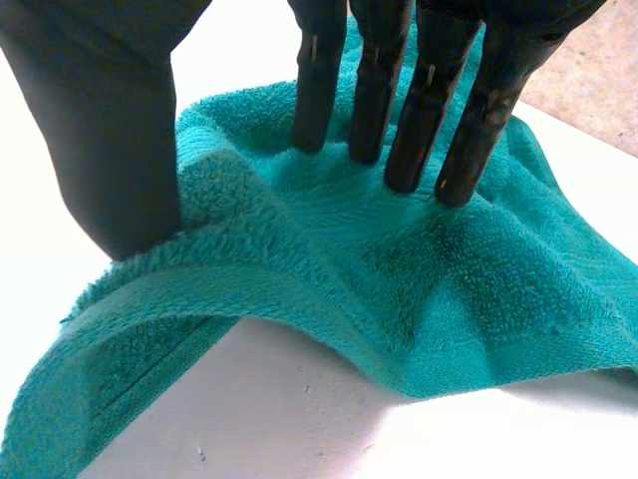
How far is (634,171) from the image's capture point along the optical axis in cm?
51.5

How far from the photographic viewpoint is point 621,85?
0.52 metres

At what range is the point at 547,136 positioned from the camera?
0.52 metres

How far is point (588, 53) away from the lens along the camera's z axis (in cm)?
52.5

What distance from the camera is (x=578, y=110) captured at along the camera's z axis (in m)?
0.56

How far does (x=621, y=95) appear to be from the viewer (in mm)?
527

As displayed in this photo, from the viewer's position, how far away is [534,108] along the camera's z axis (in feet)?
1.90

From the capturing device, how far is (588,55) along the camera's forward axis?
1.724ft

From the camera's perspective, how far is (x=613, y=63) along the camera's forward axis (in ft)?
1.70

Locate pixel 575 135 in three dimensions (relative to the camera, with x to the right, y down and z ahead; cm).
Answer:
(36.6, -14.2, 54.8)

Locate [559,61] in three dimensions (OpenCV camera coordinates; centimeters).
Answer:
(34.1, -24.4, 54.3)

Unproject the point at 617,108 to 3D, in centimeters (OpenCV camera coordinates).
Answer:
(41.5, -17.6, 53.4)
